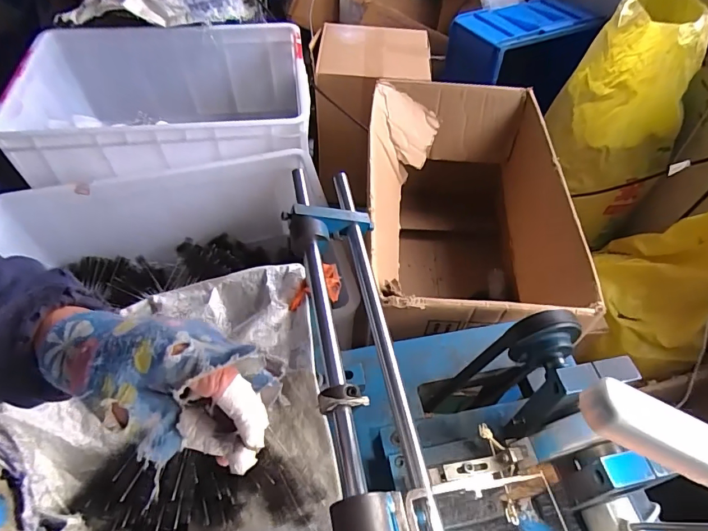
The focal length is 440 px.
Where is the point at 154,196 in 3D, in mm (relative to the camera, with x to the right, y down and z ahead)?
(-392, -136, 887)

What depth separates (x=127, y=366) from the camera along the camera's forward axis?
22.8 cm

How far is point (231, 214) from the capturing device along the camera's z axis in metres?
0.951

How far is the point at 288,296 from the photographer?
20.47 inches

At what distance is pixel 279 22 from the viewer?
1126mm

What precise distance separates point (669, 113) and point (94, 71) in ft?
4.296

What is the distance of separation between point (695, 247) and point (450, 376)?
70.8 centimetres

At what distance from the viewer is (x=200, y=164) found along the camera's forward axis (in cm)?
88.3

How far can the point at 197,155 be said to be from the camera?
0.917 metres

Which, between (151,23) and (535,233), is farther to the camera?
(151,23)

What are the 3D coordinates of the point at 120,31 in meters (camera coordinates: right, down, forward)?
(-0.546, -0.546, 1.062)

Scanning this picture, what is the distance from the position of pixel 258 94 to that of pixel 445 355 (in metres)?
0.962

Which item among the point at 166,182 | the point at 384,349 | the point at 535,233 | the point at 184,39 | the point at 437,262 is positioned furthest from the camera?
the point at 184,39

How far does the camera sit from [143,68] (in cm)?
112.8

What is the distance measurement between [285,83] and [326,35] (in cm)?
20.7

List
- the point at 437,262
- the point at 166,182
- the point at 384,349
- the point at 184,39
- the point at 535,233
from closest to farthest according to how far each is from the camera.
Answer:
the point at 384,349 → the point at 535,233 → the point at 166,182 → the point at 437,262 → the point at 184,39

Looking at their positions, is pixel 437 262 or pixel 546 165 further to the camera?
pixel 437 262

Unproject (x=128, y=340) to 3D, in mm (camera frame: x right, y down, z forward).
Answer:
(-116, 39, 231)

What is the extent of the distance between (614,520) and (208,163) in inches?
32.99

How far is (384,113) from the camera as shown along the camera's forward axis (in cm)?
85.6

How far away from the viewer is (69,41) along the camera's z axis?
1.066 metres

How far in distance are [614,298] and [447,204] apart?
0.438 meters

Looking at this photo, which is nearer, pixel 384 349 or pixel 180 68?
pixel 384 349
